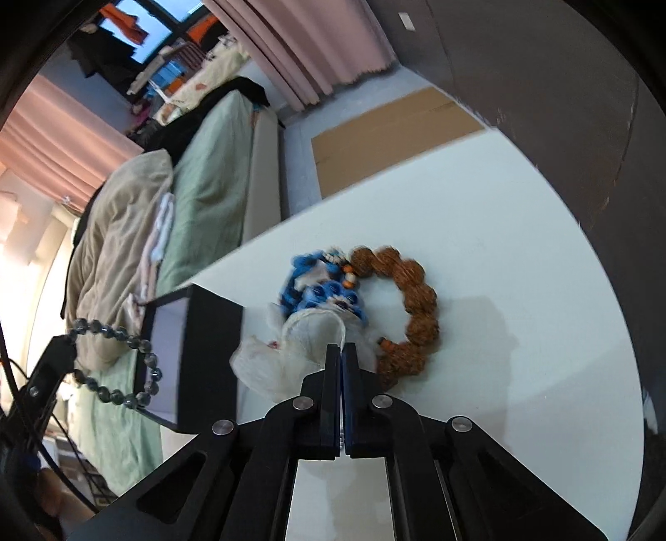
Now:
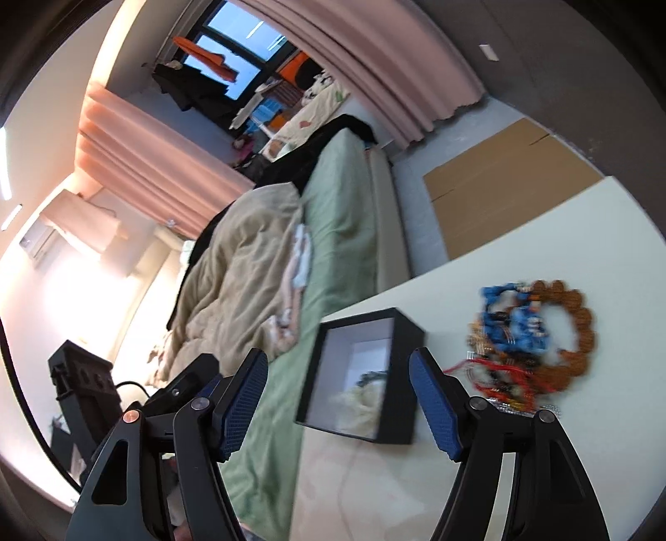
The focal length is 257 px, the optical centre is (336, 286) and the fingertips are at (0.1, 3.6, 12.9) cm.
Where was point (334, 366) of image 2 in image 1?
[164, 348]
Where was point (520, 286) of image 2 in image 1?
[330, 256]
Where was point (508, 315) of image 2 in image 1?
[303, 293]
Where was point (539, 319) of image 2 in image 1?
[345, 299]
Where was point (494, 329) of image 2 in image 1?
[291, 309]
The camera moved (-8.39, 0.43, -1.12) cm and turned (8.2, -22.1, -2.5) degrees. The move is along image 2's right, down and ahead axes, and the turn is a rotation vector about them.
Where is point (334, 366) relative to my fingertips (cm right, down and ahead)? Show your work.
In image 1: (164, 348)
Lens distortion: too large to triangulate
Estimated depth ≈ 26.9 cm
Right of the camera ≈ -0.3 cm
Down from the camera ≈ 8.7 cm
Offset = (right, down, depth) - fingertips = (-0.3, 8.7, 26.9) - (0.1, 3.6, 12.9) = (-0.4, 5.1, 14.0) cm
Is that point where the fingertips would close? no
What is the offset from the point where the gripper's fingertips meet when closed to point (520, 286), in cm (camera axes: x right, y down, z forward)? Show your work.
In image 1: (330, 256)
Lens distortion: too large to triangulate
Estimated depth ≈ 15.9 cm
Right of the camera ≈ 14.0 cm
Down from the camera ≈ 0.1 cm
Offset = (right, down, depth) - fingertips = (14.0, 0.1, 15.9) - (0.1, 3.6, 12.9) = (13.9, -3.5, 3.0) cm
Is that point where the fingertips would close? no
